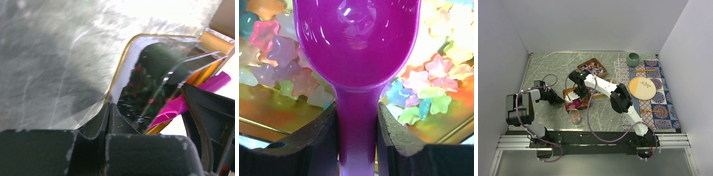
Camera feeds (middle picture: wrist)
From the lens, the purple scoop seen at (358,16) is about 9.8 cm away.
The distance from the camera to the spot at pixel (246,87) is 16.7 cm.
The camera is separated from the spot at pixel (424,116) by 19.3 cm.
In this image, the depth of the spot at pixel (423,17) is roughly 13.5 cm.
